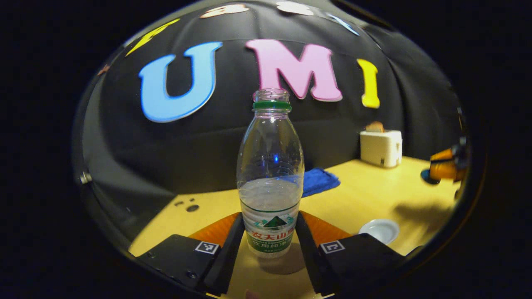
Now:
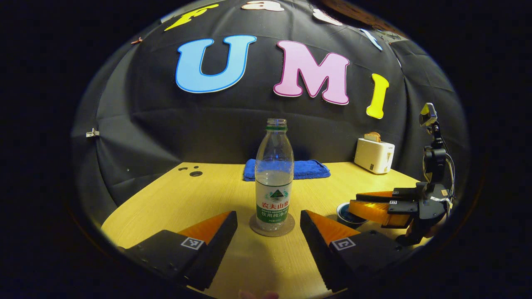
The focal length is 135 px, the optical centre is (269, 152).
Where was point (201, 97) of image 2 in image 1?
[175, 125]
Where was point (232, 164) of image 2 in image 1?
[228, 191]
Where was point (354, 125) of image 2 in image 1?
[353, 120]
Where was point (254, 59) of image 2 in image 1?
[223, 67]
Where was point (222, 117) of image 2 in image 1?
[204, 142]
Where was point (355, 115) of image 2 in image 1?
[351, 108]
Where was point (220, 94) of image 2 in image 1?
[194, 117]
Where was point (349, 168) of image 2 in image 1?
[357, 168]
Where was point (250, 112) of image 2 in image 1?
[234, 130]
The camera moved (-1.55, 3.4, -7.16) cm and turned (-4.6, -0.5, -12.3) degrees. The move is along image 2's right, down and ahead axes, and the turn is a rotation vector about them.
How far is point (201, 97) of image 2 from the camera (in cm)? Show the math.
Same point in image 1: (175, 125)
Lens distortion: too large to triangulate
Depth ~ 40.1 cm
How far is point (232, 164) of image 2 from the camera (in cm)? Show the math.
Same point in image 1: (228, 191)
Lens distortion: too large to triangulate
Depth ~ 55.7 cm
